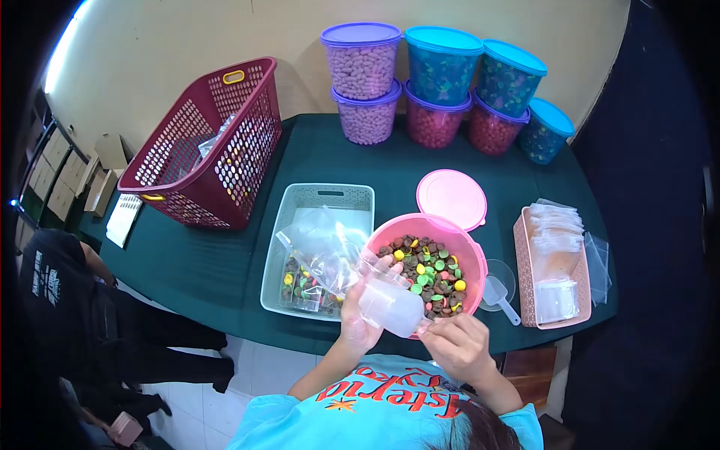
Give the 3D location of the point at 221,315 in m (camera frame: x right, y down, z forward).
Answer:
(-0.382, 0.259, 0.482)

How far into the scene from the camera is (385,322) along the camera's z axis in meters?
0.252

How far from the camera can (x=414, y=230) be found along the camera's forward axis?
0.467m

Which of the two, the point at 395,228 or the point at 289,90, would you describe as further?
the point at 289,90

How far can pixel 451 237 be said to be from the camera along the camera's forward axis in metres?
0.453

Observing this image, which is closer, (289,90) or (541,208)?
(541,208)

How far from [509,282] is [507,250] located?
9.1cm

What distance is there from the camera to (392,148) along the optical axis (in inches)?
27.93

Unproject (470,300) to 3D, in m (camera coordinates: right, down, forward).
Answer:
(0.183, 0.146, 0.357)

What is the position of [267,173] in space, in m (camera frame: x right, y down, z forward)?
(-0.328, -0.148, 0.708)

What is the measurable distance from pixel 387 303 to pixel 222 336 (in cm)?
126.0

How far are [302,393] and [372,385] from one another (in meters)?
0.138

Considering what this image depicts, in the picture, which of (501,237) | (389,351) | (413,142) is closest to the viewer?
(389,351)

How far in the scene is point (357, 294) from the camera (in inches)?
9.51

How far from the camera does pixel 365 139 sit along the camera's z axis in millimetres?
697

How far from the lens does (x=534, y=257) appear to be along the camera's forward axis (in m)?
0.437

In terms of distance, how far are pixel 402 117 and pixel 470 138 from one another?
244 millimetres

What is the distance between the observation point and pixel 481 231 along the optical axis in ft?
1.830

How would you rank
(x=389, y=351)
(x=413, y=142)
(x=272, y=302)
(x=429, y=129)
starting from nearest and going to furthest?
(x=389, y=351)
(x=272, y=302)
(x=429, y=129)
(x=413, y=142)

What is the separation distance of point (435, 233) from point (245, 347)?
4.292 feet

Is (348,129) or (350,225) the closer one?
(350,225)

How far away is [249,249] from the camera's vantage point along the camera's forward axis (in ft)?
1.875

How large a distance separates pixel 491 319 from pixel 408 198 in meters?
0.388
